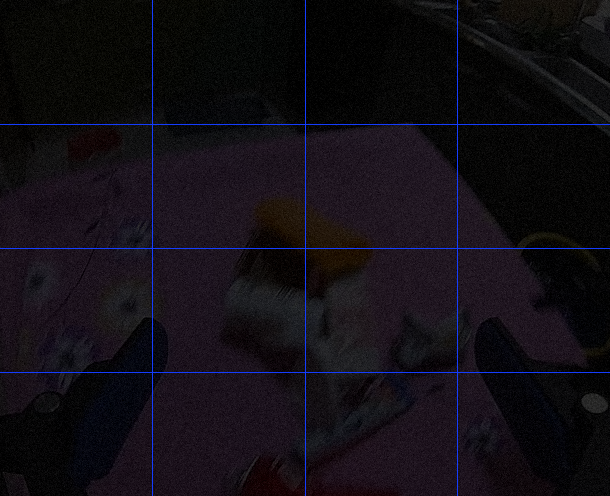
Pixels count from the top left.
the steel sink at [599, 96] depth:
83.8 cm.
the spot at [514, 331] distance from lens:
37.8 cm.
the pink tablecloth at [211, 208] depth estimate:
44.3 cm.
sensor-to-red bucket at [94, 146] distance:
135.8 cm.
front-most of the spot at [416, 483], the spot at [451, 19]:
The spot at [416, 483].
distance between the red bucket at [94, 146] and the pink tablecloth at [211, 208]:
123.5 cm.
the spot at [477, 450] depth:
29.2 cm.
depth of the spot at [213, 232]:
42.3 cm.
